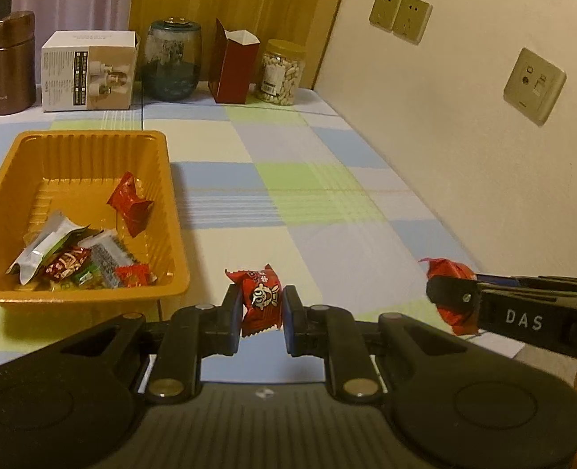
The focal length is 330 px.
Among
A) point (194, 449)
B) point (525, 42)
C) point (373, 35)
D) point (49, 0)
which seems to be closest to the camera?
point (194, 449)

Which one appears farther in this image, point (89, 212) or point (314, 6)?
point (314, 6)

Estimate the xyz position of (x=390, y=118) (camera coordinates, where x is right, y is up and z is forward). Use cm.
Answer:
(21.6, 23.8, 63.8)

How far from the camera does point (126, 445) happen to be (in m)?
0.043

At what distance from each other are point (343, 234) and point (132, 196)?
0.922ft

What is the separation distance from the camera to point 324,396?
2.40 inches

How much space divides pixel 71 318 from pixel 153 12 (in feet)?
2.122

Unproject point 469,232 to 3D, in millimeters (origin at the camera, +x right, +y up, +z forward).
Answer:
(307, 0, 503)

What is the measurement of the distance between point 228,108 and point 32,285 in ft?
1.733

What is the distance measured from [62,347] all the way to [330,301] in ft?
1.052

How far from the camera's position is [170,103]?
0.615 metres

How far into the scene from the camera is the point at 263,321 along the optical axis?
0.487 feet

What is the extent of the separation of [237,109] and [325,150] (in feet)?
0.688

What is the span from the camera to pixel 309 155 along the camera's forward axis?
1.963 feet

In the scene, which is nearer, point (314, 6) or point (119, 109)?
point (119, 109)

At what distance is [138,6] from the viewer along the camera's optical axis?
535mm

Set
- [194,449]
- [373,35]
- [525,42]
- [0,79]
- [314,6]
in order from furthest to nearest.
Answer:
[314,6]
[373,35]
[0,79]
[525,42]
[194,449]

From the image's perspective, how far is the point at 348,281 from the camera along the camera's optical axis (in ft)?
1.301

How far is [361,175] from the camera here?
1.951 feet

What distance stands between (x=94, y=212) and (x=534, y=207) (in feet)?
1.982

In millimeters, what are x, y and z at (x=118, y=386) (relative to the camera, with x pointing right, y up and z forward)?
(-34, -32, 57)

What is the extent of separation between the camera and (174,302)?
1.024ft

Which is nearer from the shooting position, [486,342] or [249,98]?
[486,342]
